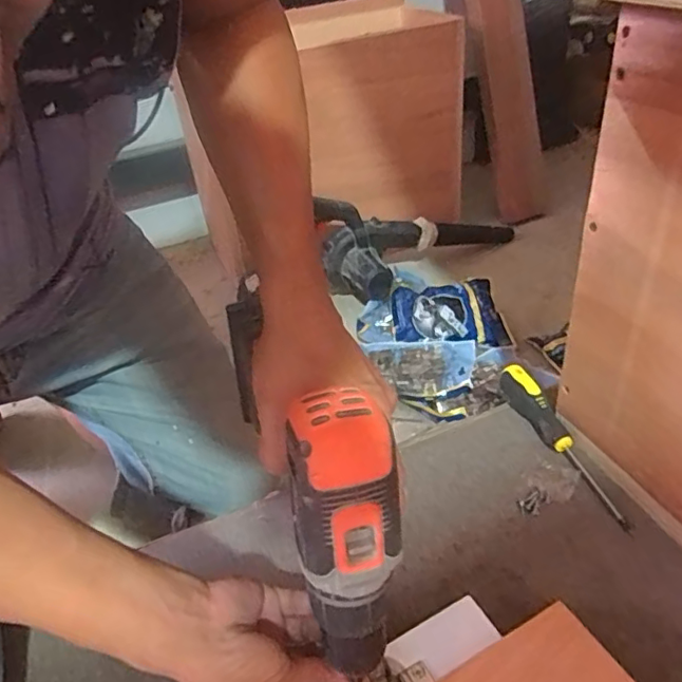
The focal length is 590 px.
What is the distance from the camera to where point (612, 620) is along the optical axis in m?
0.455

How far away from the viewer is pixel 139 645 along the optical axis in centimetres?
33.7

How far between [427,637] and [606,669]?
0.120 metres

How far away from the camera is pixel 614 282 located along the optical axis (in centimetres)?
47.3

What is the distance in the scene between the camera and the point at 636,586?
18.60 inches

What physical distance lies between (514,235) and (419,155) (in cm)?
24.4

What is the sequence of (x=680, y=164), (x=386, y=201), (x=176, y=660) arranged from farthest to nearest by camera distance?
(x=386, y=201)
(x=680, y=164)
(x=176, y=660)

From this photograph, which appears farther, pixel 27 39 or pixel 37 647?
pixel 37 647

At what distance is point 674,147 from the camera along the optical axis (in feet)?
1.278

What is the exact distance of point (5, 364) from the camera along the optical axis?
0.477 m

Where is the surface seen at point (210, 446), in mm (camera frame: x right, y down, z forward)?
(-134, 108, 608)

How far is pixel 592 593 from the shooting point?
473mm

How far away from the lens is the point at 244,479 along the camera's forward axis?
2.065 feet

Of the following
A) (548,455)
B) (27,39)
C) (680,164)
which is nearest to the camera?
(27,39)

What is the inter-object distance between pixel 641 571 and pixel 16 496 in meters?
0.460

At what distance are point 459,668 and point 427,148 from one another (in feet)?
2.838

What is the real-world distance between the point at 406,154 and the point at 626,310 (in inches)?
26.31

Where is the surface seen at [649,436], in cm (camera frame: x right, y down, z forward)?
(25.5, 7.9, 49.0)

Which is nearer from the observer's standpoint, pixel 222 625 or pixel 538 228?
pixel 222 625

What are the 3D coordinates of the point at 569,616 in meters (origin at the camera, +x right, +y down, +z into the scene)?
(0.160, 0.192, 0.415)

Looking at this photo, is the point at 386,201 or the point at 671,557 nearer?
the point at 671,557

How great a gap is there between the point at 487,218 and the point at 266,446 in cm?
96.3

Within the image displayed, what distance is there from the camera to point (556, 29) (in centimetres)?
140.8
